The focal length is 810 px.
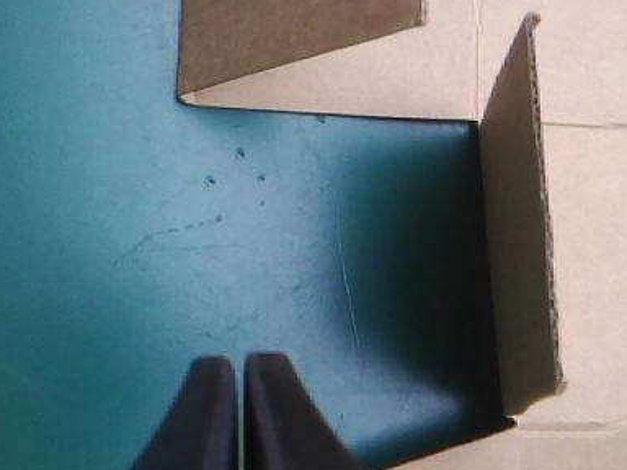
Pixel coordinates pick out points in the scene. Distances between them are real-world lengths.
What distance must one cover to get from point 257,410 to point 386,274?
0.591 ft

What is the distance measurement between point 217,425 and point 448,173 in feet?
0.666

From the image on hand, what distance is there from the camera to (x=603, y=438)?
291 millimetres

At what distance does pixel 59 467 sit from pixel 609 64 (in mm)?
234

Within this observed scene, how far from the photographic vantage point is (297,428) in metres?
0.094

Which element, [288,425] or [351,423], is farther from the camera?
[351,423]

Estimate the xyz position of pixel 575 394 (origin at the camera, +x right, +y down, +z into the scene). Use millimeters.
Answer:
(88, 54, 290)

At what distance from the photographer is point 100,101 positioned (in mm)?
256

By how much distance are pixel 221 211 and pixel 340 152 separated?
0.046m

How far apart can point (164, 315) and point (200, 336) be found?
0.044 feet

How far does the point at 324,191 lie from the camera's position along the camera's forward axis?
27.3 centimetres

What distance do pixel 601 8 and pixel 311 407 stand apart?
250 mm

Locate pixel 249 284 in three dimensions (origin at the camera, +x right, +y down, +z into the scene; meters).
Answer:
(-0.021, 0.016, 0.264)

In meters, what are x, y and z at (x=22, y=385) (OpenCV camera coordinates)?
(-0.090, 0.047, 0.244)

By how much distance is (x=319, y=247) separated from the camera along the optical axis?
27.1 centimetres

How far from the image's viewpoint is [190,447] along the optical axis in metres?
0.089

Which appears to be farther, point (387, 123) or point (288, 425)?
point (387, 123)

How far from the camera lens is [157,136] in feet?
0.852

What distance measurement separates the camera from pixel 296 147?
0.271 metres

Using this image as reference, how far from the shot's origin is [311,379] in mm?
267
